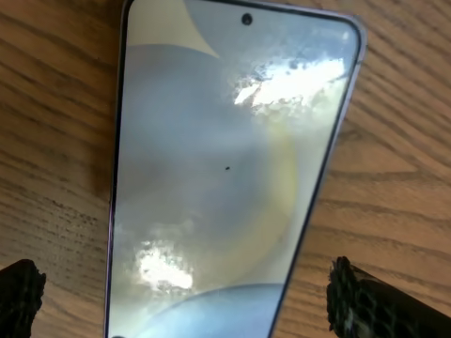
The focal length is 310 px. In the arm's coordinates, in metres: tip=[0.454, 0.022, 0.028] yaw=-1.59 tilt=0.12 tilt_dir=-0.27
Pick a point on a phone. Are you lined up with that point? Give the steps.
Phone: at (239, 69)
Where the gripper would land: (184, 236)
Offset right in the image ≈ 0.018 m
Offset up in the image ≈ 0.061 m
Image right, in the arm's axes = (cos(yaw), sin(yaw)) = (cos(-1.59), sin(-1.59)) = (-0.019, -1.000)
Image up, in the arm's axes = (-sin(yaw), cos(yaw)) = (1.000, -0.019)
Move = offset right · image right + offset up · image up = 0.018 · (-0.019, -1.000) + 0.061 · (1.000, -0.019) = (0.061, -0.019) m
Goal = tip + move = (0.454, 0.022) + (0.061, -0.019) = (0.515, 0.003) m
Length of the move = √(0.061² + (-0.019)²) = 0.064 m
Lined up (within 0.02 m)? 0.064 ≥ 0.02, so no
